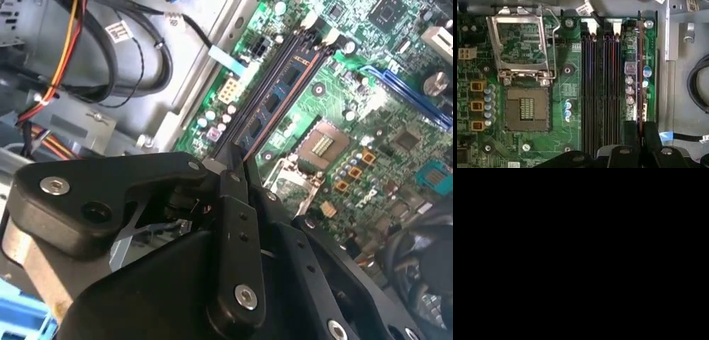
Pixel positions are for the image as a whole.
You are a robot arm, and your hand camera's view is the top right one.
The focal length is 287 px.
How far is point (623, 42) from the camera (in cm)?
26.0
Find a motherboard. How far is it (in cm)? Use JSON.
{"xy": [461, 82], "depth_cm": 26.2}
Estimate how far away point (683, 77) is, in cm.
27.7
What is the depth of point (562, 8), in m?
0.267
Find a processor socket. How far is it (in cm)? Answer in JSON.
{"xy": [527, 107], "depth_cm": 26.3}
